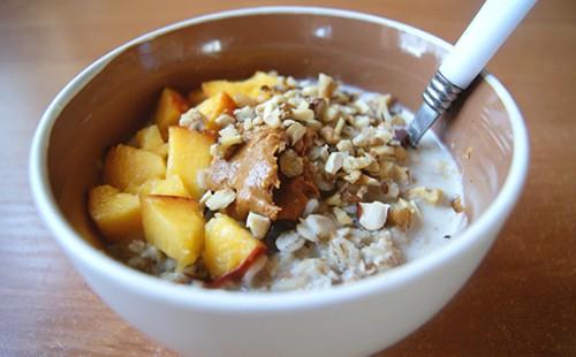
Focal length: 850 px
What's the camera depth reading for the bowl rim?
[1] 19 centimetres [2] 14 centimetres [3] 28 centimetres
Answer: 1
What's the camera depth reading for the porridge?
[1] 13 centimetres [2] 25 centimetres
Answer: 2
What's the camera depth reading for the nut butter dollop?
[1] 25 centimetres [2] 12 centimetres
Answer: 1
